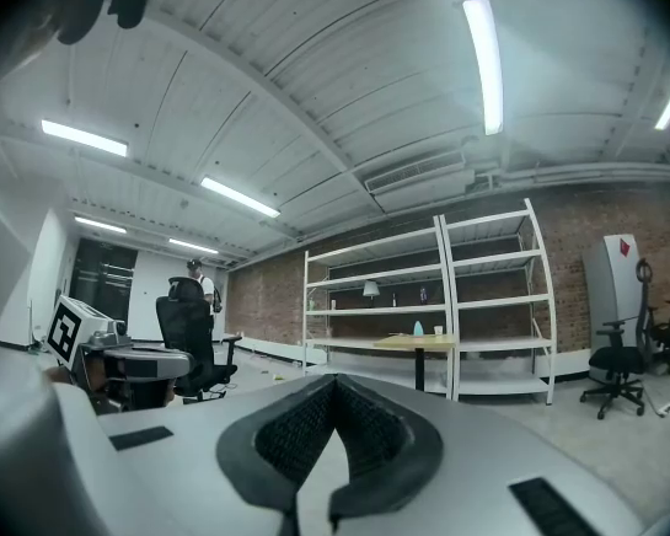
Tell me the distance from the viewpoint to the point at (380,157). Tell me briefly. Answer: That's 2.02 meters.
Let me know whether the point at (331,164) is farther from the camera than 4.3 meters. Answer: no
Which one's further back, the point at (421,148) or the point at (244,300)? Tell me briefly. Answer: The point at (244,300).
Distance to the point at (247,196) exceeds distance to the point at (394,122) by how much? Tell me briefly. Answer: The gap is 0.51 meters.
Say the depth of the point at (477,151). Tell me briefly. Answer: Close to 1.85 meters.
